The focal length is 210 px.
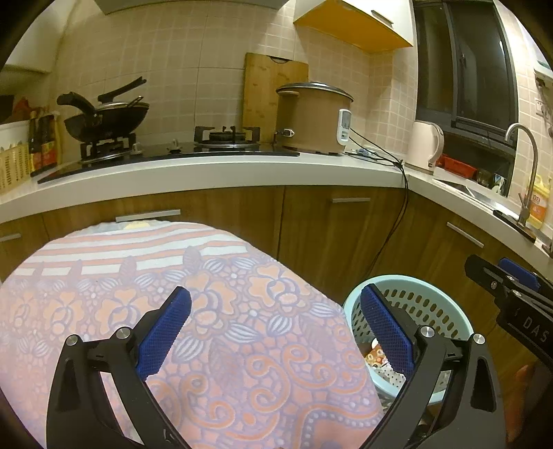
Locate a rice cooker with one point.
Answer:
(311, 117)

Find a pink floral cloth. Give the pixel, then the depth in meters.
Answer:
(207, 328), 0.190 meters

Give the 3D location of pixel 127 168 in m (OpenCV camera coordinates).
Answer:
(-0.295, -0.121, 0.331)

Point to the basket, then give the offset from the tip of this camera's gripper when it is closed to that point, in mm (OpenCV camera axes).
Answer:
(415, 294), offset (287, 98, 226)

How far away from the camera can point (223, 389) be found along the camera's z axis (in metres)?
0.137

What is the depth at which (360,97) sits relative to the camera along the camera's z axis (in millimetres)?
1004

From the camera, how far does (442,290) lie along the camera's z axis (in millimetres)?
498

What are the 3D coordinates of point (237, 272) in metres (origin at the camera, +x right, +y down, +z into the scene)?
(-0.051, 0.057, 0.274)

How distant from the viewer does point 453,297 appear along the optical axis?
0.456 metres

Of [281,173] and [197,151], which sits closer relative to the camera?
[281,173]

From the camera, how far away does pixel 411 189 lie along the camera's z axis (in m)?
0.581

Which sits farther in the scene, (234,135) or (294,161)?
(234,135)

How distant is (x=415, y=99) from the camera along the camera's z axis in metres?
0.911

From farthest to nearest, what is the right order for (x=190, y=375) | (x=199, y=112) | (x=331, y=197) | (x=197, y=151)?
(x=199, y=112)
(x=331, y=197)
(x=197, y=151)
(x=190, y=375)

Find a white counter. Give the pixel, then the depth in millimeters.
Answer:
(242, 169), 398 millimeters

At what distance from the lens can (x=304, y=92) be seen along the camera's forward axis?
0.546 meters

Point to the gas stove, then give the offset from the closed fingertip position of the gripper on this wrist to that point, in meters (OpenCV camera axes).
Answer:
(109, 156), offset (-0.477, -0.245, 0.311)

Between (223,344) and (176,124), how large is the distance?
898mm

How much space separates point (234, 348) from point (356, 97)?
1.303 m

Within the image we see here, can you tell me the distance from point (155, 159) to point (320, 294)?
0.418 meters

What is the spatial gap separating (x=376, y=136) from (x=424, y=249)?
76.6cm

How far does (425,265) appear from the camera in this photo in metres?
0.565
